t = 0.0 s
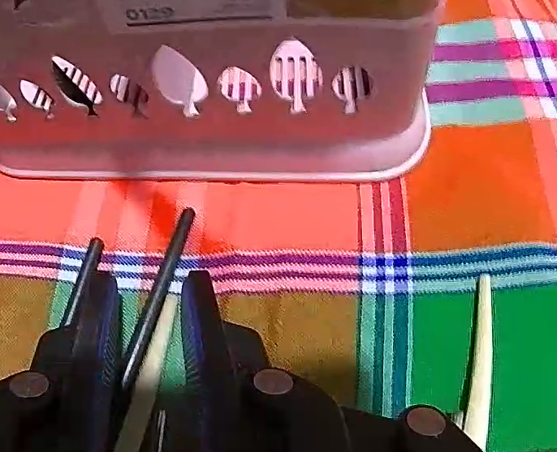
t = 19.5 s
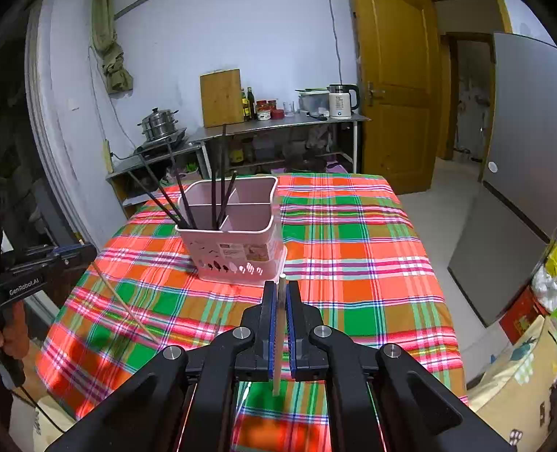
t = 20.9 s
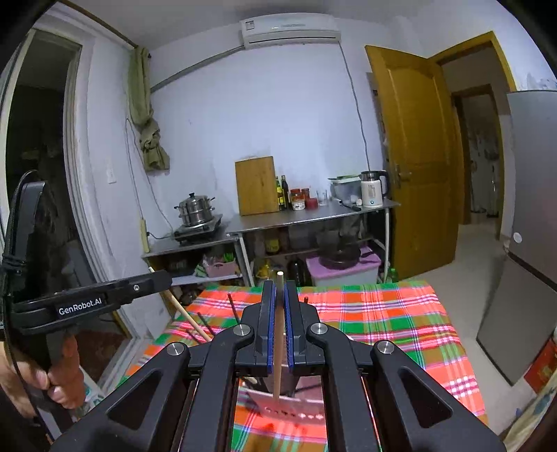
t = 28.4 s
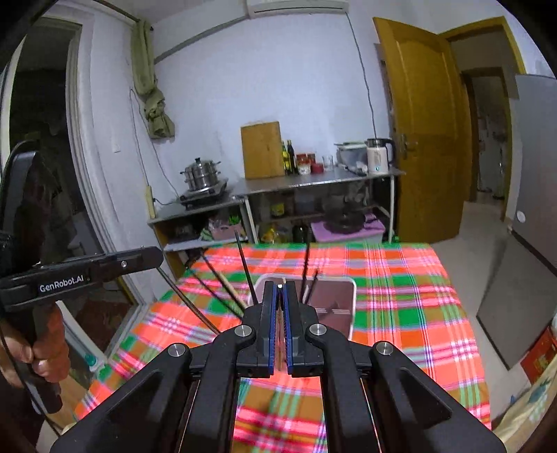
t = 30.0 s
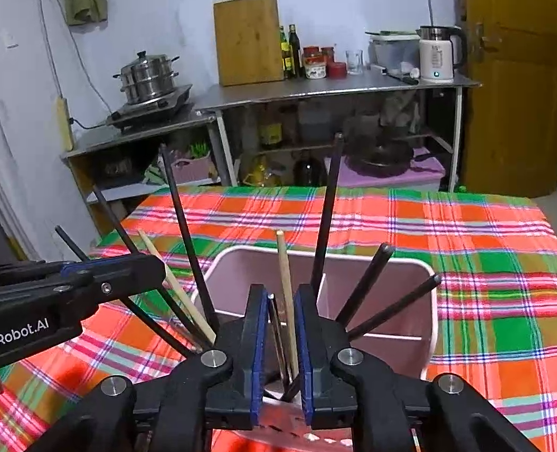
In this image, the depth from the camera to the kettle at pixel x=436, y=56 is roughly 105.4 cm.
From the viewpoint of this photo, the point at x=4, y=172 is 90.6 cm away.
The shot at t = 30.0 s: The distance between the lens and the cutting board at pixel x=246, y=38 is 136.7 cm.
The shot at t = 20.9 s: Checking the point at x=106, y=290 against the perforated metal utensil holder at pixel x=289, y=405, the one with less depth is the point at x=106, y=290.
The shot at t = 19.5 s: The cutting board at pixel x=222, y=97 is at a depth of 146.6 cm.
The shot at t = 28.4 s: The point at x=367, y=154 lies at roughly 130.3 cm from the camera.
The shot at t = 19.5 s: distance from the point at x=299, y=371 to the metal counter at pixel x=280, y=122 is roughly 148.6 cm
